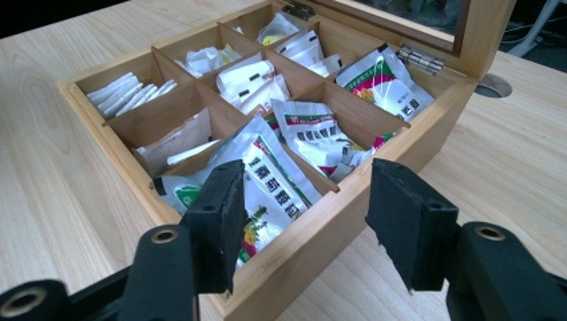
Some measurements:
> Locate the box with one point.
(314, 232)
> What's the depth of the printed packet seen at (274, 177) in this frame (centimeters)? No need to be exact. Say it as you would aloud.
Seventeen centimetres.
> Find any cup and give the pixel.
No cup in this image.
